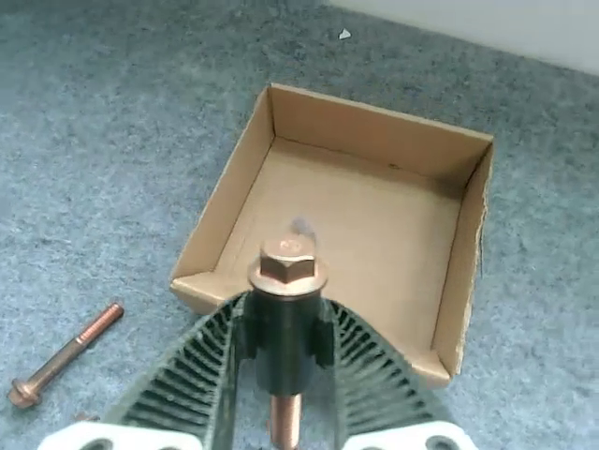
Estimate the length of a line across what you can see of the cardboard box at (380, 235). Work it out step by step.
True span ≈ 15.7 cm
Edge pixels: (217, 184), (475, 265)
Span in the image = sqrt((475 - 217)^2 + (265 - 184)^2) = 270 px
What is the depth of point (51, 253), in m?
0.291
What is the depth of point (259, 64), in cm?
36.3
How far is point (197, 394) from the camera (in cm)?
8.5
